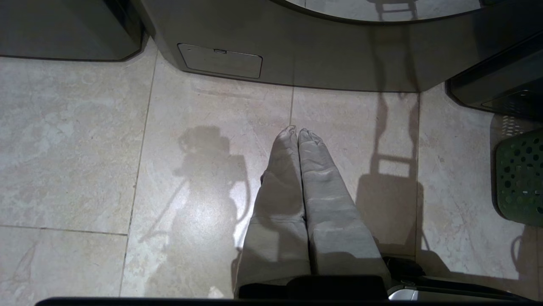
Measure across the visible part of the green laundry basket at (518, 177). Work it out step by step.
Real size ≈ 20.1 cm
Opposite edges: (518, 135), (518, 222)
Size in pixels = 222 − 135 = 87 px
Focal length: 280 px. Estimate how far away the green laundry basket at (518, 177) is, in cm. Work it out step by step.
Distance = focal length × real size / size in pixels = 280 × 20.1 / 87 = 64.7 cm
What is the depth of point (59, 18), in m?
0.474
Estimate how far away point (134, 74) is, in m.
0.645
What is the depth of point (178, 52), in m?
0.547
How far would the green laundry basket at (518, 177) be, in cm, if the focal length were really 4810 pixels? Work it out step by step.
Distance = focal length × real size / size in pixels = 4810 × 20.1 / 87 = 1111.3 cm
